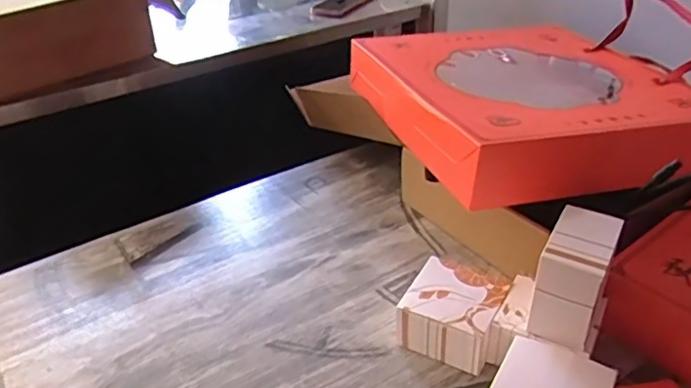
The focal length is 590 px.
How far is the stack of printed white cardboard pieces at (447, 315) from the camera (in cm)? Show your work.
Opposite edges: (397, 304), (488, 334)
Real size ≈ 9.4 cm
Size in pixels = √((488 - 397)² + (334 - 304)²) = 96 px
Depth = focal length × real size / size in pixels = 590 × 9.4 / 96 = 57.8 cm
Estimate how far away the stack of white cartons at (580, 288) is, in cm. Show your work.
Opposite edges: (588, 209), (557, 343)
Real size ≈ 12.0 cm
Size in pixels = √((588 - 557)² + (343 - 209)²) = 138 px
Depth = focal length × real size / size in pixels = 590 × 12.0 / 138 = 51.3 cm
